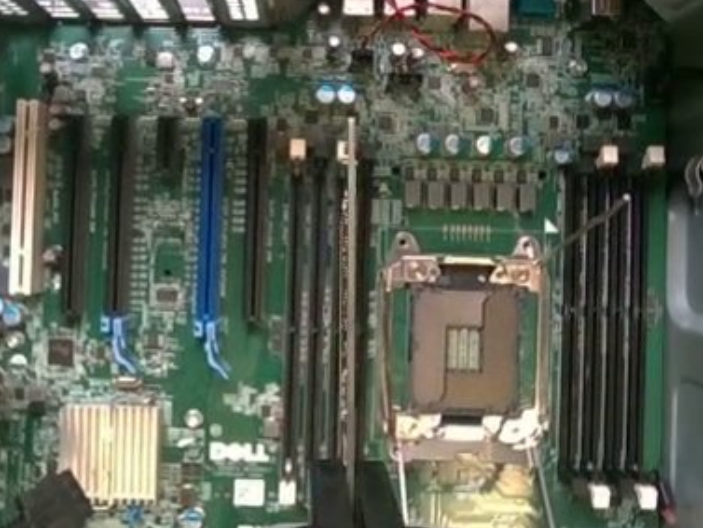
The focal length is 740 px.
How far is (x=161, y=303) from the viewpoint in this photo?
331mm

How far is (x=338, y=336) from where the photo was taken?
33.5 cm

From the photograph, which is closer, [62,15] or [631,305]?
[62,15]

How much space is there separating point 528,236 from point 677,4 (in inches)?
4.49

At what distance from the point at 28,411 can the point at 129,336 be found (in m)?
0.057

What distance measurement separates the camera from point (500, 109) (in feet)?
1.109

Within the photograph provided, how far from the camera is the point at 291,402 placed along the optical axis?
0.335 metres

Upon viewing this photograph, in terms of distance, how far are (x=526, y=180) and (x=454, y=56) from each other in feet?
0.214

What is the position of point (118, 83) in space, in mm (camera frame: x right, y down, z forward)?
(-107, -83, 325)

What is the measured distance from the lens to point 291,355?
0.334 meters

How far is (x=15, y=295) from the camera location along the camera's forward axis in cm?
32.5

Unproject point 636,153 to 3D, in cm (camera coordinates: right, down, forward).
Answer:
(12.5, -4.9, 33.0)

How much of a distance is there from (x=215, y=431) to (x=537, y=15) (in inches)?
9.44

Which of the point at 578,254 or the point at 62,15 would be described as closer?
the point at 62,15

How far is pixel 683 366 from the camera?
0.336 metres

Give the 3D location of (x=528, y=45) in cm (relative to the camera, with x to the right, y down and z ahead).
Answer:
(8.1, -10.1, 33.8)

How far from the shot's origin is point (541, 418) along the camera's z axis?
344mm

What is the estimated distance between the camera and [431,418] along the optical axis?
1.114ft

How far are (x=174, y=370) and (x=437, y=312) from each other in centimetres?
12.2

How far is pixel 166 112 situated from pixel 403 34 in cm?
11.4
